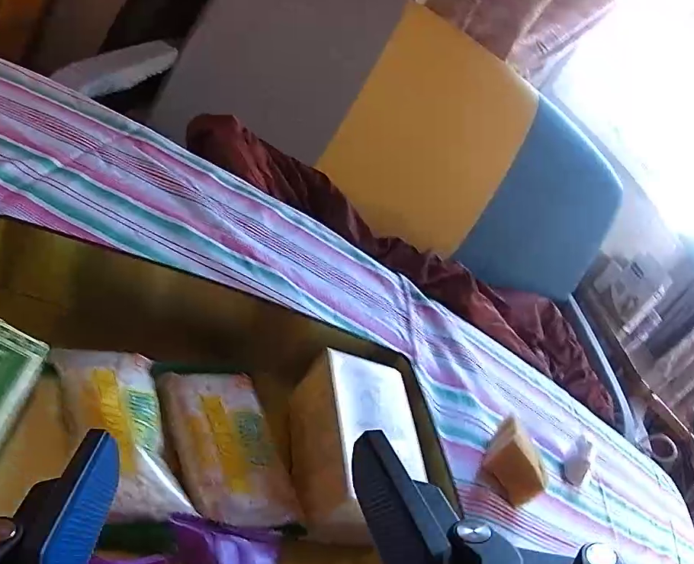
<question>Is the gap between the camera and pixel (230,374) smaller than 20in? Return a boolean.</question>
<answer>true</answer>
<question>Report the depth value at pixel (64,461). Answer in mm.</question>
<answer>Depth: 174mm.</answer>
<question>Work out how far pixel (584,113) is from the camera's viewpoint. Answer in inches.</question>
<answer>The depth is 51.7in.</answer>
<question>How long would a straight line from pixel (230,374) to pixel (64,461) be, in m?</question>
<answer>Best guess: 0.107m.</answer>
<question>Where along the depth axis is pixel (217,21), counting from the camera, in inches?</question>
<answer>The depth is 34.3in.</answer>
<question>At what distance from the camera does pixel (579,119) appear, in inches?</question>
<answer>Around 52.0in.</answer>
